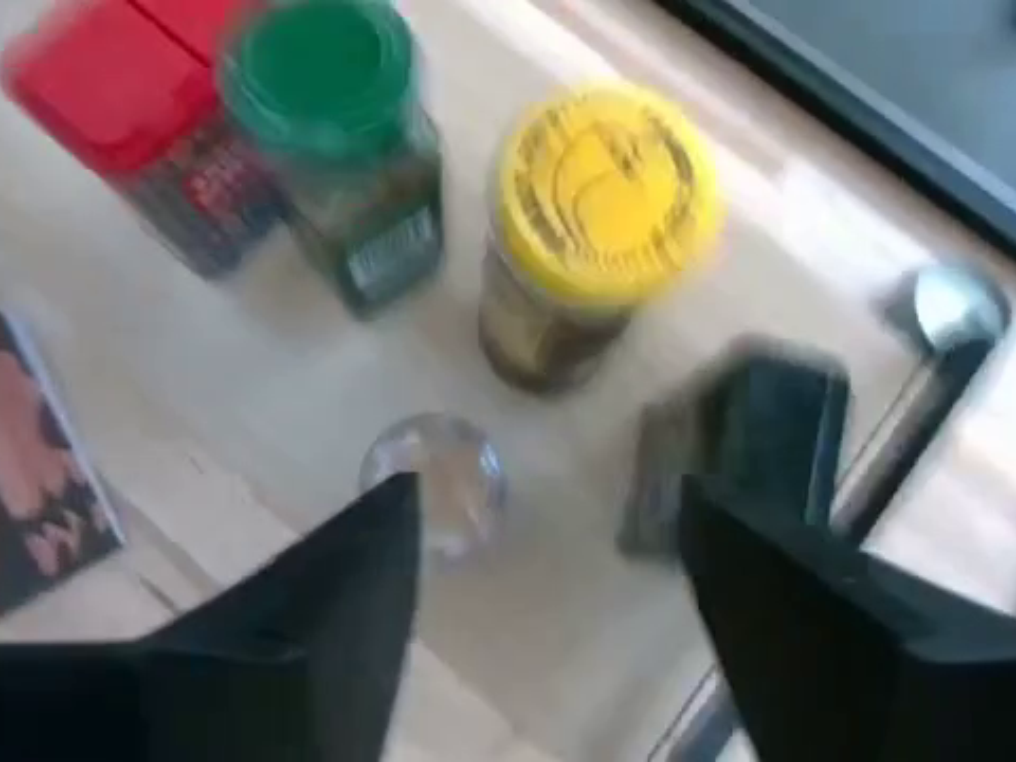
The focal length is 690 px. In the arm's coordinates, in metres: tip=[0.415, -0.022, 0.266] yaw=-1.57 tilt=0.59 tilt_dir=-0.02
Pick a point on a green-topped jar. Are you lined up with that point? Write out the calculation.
Green-topped jar: at (316, 73)
Going straight down, the gripper lands at: (504, 531)
Gap right in the picture ≈ -0.047 m
Gap up in the picture ≈ 0.087 m
Picture right, in the arm's axes = (cos(yaw), sin(yaw)) = (cos(-1.57), sin(-1.57)) = (0.001, -1.000)
Picture up, in the arm's axes = (-sin(yaw), cos(yaw)) = (1.000, 0.001)
Move = gap right · picture right + gap up · picture up = -0.047 · (0.001, -1.000) + 0.087 · (1.000, 0.001) = (0.087, 0.047) m
New position = tip + move = (0.415, -0.022) + (0.087, 0.047) = (0.502, 0.025) m
Length of the move = √(0.087² + 0.047²) = 0.099 m
Lined up (within 0.02 m)? 0.099 ≥ 0.02, so no
